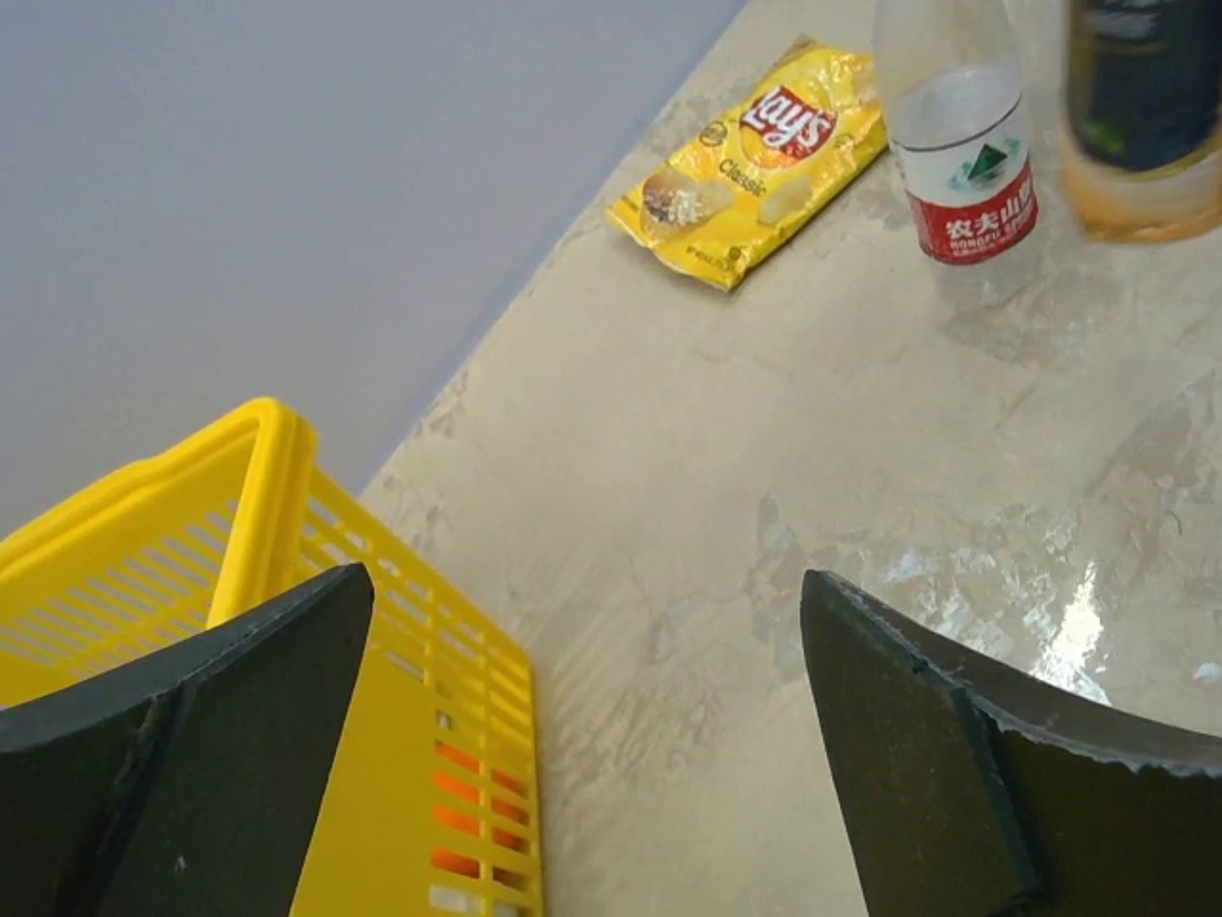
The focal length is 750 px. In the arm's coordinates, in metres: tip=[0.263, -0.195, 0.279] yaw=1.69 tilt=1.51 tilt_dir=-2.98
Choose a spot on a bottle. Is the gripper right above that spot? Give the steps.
Bottle: at (948, 75)
Spot straight below the gripper: (901, 834)
Error right in the picture ≈ 0.124 m
Error up in the picture ≈ 0.275 m
Picture right, in the arm's axes = (cos(yaw), sin(yaw)) = (cos(1.69), sin(1.69)) = (-0.119, 0.993)
Picture up, in the arm's axes = (-sin(yaw), cos(yaw)) = (-0.993, -0.119)
Move = error right × picture right + error up × picture up = 0.124 × (-0.119, 0.993) + 0.275 × (-0.993, -0.119) = (-0.288, 0.090) m
Target = tip + move = (0.263, -0.195) + (-0.288, 0.090) = (-0.025, -0.105) m
Distance to move = √((-0.288)² + 0.090²) = 0.302 m
Lined up (within 0.02 m)? 0.302 ≥ 0.02, so no
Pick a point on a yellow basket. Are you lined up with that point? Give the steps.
Yellow basket: at (197, 533)
Spot straight below the gripper: (901, 834)
Error right in the picture ≈ -0.272 m
Error up in the picture ≈ 0.131 m
Picture right, in the arm's axes = (cos(yaw), sin(yaw)) = (cos(1.69), sin(1.69)) = (-0.119, 0.993)
Picture up, in the arm's axes = (-sin(yaw), cos(yaw)) = (-0.993, -0.119)
Move = error right × picture right + error up × picture up = -0.272 × (-0.119, 0.993) + 0.131 × (-0.993, -0.119) = (-0.098, -0.286) m
Target = tip + move = (0.263, -0.195) + (-0.098, -0.286) = (0.165, -0.481) m
Distance to move = √((-0.098)² + (-0.286)²) = 0.302 m
Lined up (within 0.02 m)? 0.302 ≥ 0.02, so no
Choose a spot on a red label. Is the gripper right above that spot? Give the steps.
Red label: at (969, 234)
Spot straight below the gripper: (901, 834)
Error right in the picture ≈ 0.116 m
Error up in the picture ≈ 0.272 m
Picture right, in the arm's axes = (cos(yaw), sin(yaw)) = (cos(1.69), sin(1.69)) = (-0.119, 0.993)
Picture up, in the arm's axes = (-sin(yaw), cos(yaw)) = (-0.993, -0.119)
Move = error right × picture right + error up × picture up = 0.116 × (-0.119, 0.993) + 0.272 × (-0.993, -0.119) = (-0.284, 0.083) m
Target = tip + move = (0.263, -0.195) + (-0.284, 0.083) = (-0.021, -0.112) m
Distance to move = √((-0.284)² + 0.083²) = 0.296 m
Lined up (within 0.02 m)? 0.296 ≥ 0.02, so no
